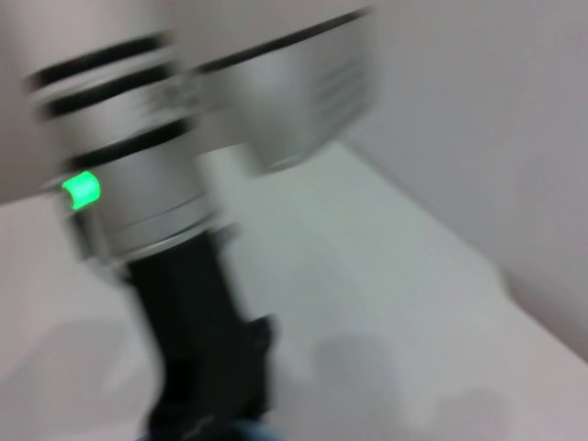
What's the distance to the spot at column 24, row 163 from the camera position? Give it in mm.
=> 872 millimetres.
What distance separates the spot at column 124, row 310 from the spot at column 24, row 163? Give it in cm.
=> 44 centimetres.
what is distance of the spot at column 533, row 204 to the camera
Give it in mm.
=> 527 millimetres.
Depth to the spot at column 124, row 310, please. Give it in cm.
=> 56 centimetres.
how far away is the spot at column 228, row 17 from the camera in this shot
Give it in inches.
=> 30 inches.
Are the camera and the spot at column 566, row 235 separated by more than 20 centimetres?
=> Yes.
